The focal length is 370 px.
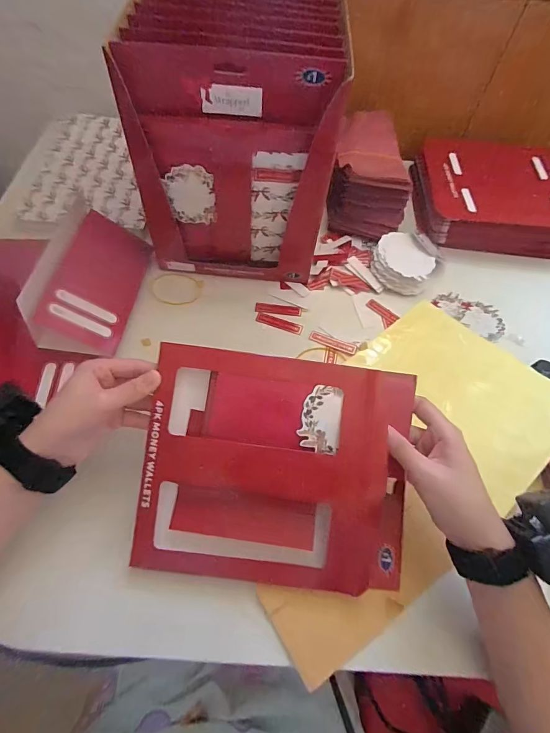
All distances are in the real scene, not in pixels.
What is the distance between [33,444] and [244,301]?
28.6 centimetres

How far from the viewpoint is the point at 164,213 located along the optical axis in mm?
417

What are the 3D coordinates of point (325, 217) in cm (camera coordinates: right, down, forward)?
(7.6, -22.5, 55.3)

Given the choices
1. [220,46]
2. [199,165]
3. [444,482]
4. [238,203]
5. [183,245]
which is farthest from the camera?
[183,245]

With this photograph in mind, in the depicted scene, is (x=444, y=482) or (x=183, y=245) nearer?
(x=444, y=482)

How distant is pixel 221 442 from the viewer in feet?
1.093

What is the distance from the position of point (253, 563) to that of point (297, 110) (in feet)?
1.342

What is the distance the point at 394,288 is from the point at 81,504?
0.441 metres

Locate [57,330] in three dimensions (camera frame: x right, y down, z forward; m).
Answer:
(-0.252, -0.042, 0.425)

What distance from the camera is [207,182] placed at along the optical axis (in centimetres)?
38.8

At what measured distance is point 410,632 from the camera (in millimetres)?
317

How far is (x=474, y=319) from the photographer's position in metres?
0.493

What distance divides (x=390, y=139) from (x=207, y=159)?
317 millimetres

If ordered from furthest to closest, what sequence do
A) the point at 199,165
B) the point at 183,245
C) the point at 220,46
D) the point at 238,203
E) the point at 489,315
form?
the point at 489,315, the point at 183,245, the point at 238,203, the point at 199,165, the point at 220,46

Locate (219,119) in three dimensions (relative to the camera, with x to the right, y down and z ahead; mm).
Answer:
(-53, -234, 347)

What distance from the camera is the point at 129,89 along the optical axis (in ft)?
1.034

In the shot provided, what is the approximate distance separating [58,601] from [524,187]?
2.670ft

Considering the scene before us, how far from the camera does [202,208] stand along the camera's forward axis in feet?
1.365

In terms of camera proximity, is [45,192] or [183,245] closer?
[183,245]

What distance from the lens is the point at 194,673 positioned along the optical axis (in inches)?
15.83

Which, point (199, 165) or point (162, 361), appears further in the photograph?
point (199, 165)

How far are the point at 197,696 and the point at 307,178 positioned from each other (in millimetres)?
556

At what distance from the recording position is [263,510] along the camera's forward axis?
328 millimetres
